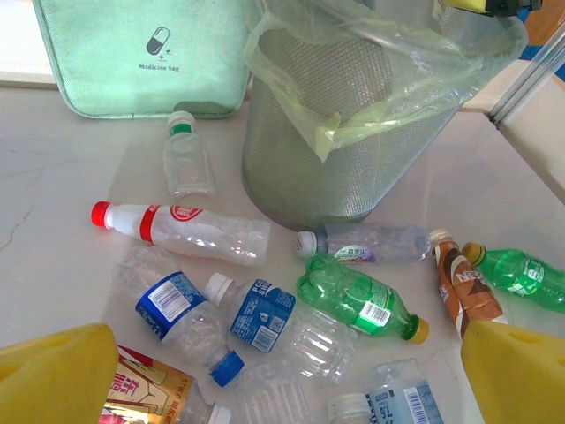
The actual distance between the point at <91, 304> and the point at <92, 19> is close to 32.4 cm.
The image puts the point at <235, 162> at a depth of 52.6 cm.
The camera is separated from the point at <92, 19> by 40.2 cm.
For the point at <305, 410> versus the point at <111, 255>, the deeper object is the point at <111, 255>.
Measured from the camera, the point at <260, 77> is 31.7 cm away.
